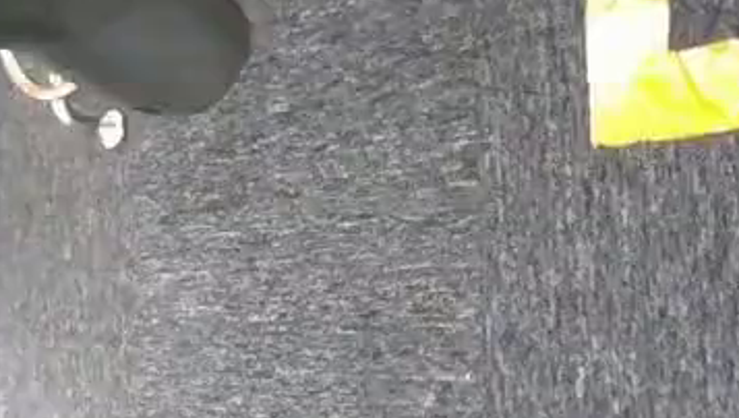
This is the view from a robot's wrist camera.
Between the grey carpet at pixel (723, 408) and the point at (493, 394), the one that comes first in depth is the grey carpet at pixel (723, 408).
As for the point at (297, 321) and the point at (15, 102), the farther away is the point at (15, 102).
Ranking the point at (30, 234) and the point at (386, 224) by depth, the farther comes out as the point at (30, 234).
The point at (63, 207) and the grey carpet at pixel (723, 408) are 774 millimetres apart.
Measured from the camera, the point at (15, 390) is 1103 millimetres away.
